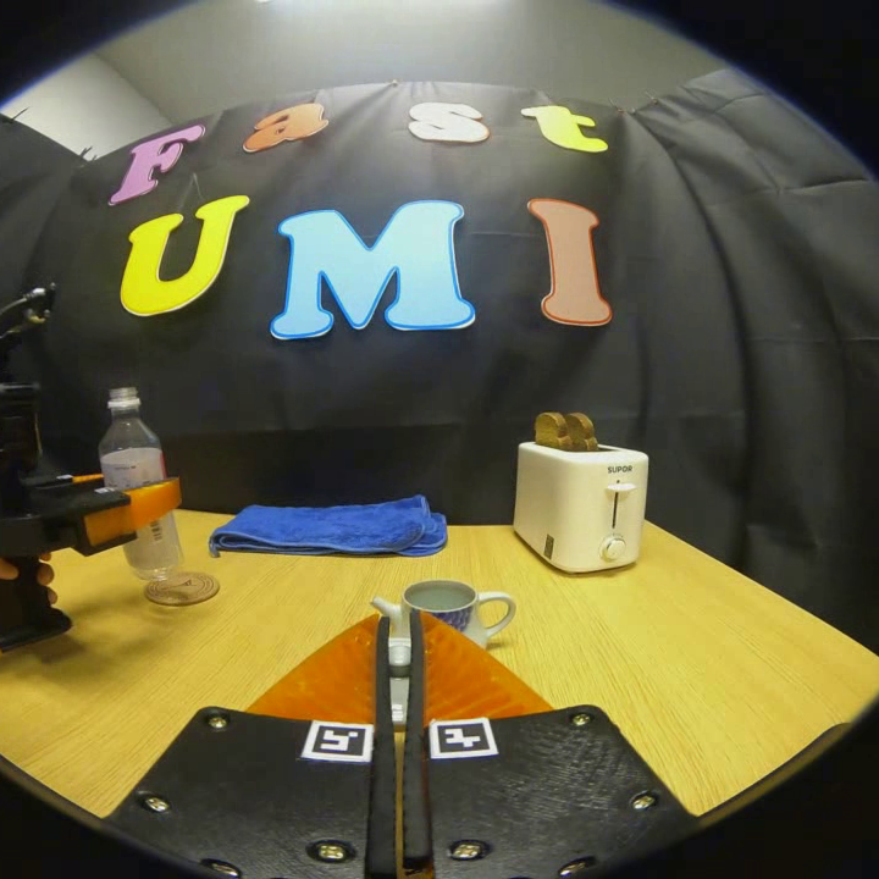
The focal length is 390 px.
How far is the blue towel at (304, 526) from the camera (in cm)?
61.1
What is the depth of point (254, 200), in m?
0.622
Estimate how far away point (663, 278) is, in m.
0.580
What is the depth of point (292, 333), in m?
0.639
